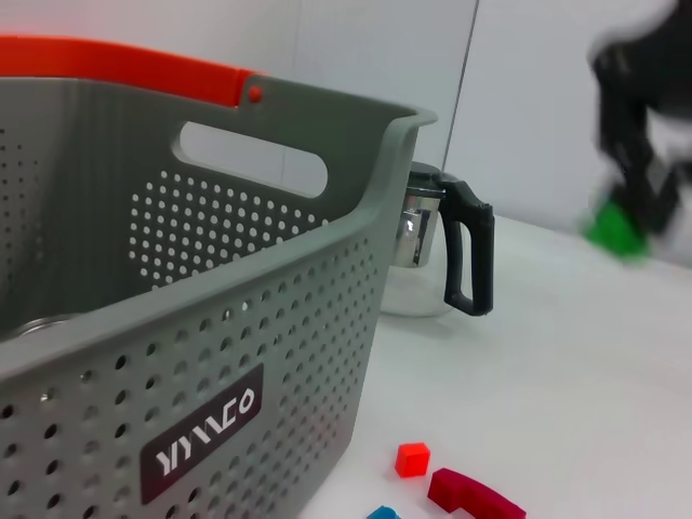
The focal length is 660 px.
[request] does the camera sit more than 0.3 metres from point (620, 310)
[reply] yes
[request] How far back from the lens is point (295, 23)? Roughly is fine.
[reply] 62 centimetres
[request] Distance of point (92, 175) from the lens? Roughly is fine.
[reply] 44 centimetres
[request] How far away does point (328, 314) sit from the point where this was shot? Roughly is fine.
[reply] 27 centimetres
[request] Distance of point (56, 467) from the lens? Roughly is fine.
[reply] 16 centimetres
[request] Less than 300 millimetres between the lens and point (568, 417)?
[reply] no
